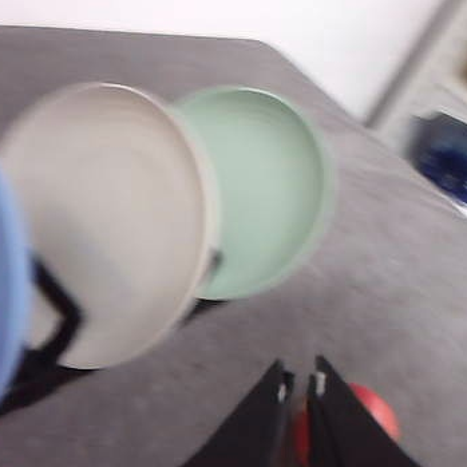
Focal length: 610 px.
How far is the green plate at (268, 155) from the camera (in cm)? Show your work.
Physical span ≈ 18.8 cm
Edge pixels: (250, 89), (271, 285)
Apparent span = √((271 - 250)² + (285 - 89)²) = 197 px
Distance = focal length × physical span / apparent span = 610 × 18.8 / 197 = 58.2 cm
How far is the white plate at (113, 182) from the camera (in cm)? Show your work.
Physical span ≈ 19.9 cm
Edge pixels: (81, 84), (157, 340)
Apparent span = √((157 - 81)² + (340 - 84)²) = 267 px
Distance = focal length × physical span / apparent span = 610 × 19.9 / 267 = 45.5 cm
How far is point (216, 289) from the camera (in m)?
0.553
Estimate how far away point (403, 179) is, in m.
1.015
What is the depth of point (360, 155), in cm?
100.7
